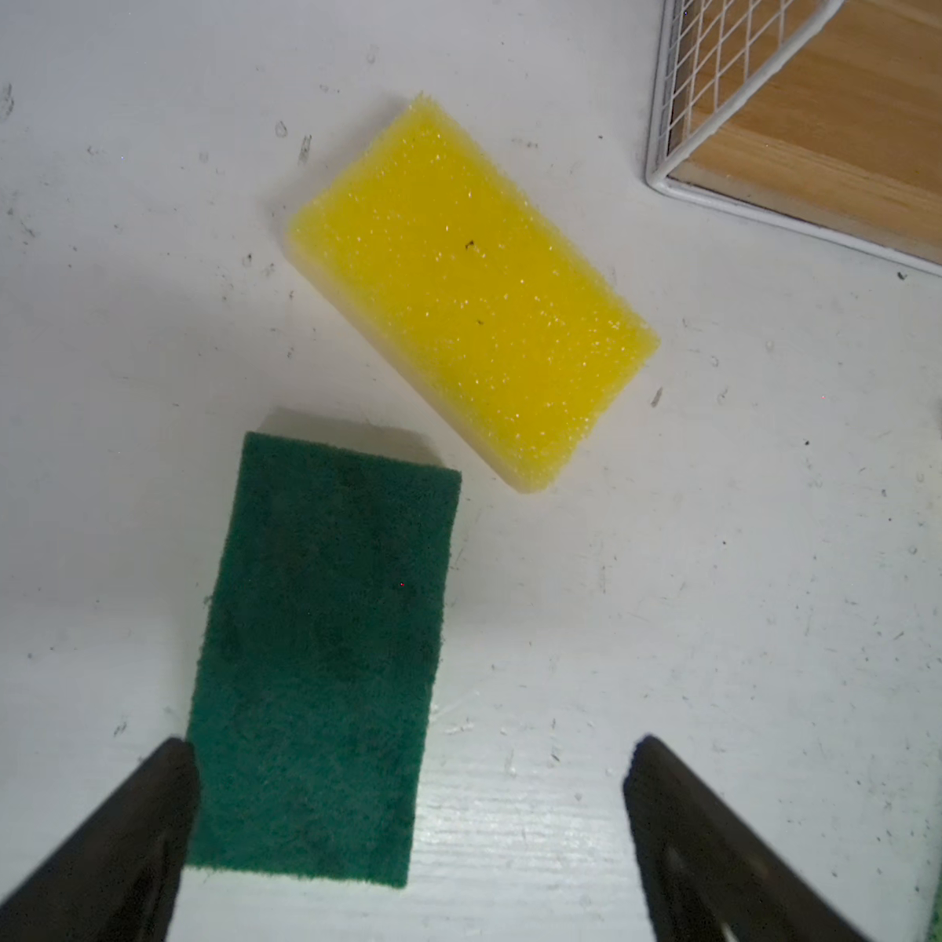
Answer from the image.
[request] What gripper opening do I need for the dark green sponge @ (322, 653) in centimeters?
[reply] 7
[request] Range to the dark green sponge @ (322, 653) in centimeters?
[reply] 16
